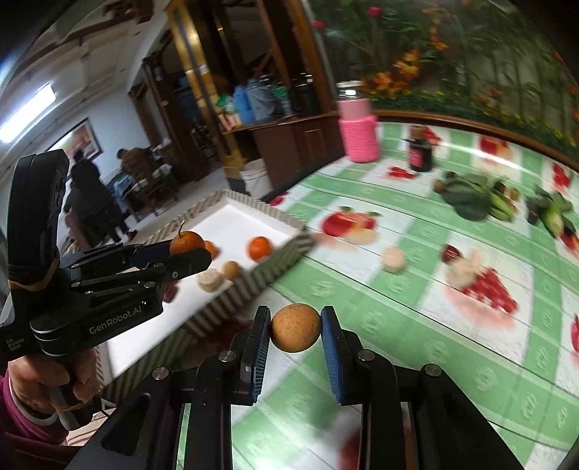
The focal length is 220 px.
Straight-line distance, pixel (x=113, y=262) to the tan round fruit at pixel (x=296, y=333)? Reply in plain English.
Measured point to point, pixel (x=113, y=262) and the tan round fruit at pixel (x=296, y=333) are 157 mm apart.

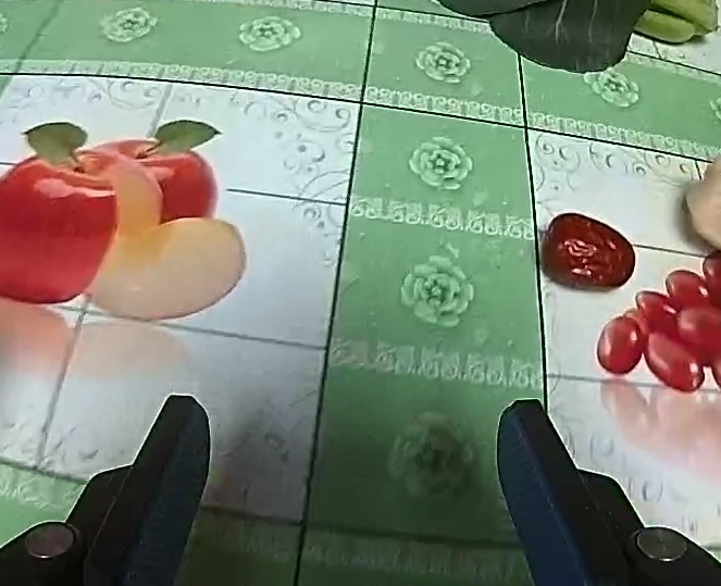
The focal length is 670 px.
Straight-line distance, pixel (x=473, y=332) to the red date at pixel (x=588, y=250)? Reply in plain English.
Measured point to point, pixel (x=473, y=332) and the red date at pixel (x=588, y=250) are 40 mm apart.

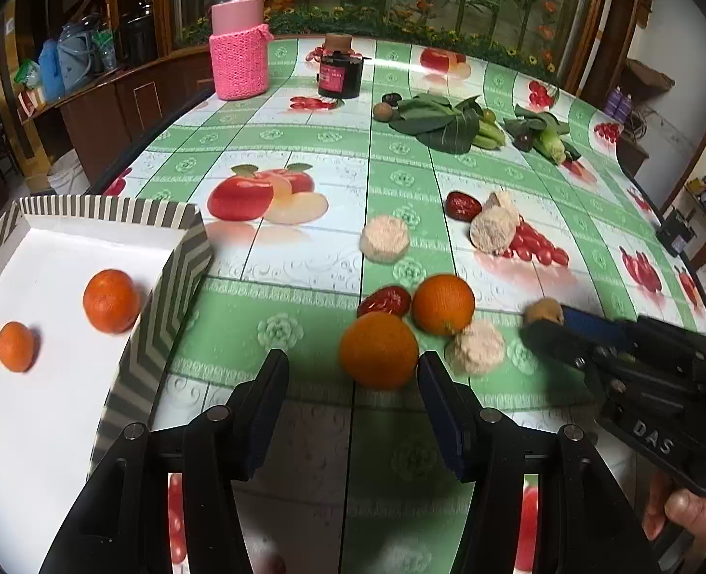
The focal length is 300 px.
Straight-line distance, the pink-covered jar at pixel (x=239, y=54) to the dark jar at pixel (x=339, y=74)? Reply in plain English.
Measured point to point, the pink-covered jar at pixel (x=239, y=54) and the dark jar at pixel (x=339, y=74) are 132 mm apart.

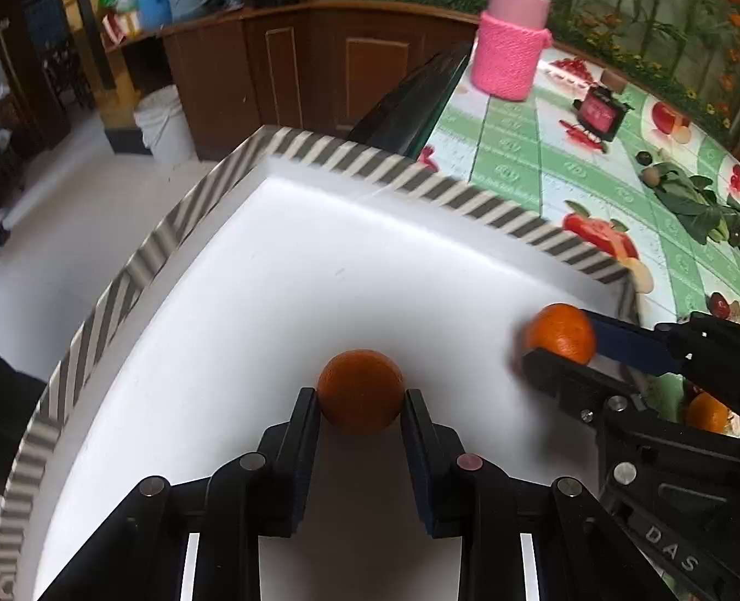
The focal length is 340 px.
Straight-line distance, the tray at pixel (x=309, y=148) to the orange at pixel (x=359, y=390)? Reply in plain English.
Measured point to point, the tray at pixel (x=309, y=148) and the orange at pixel (x=359, y=390) are 138 mm apart.

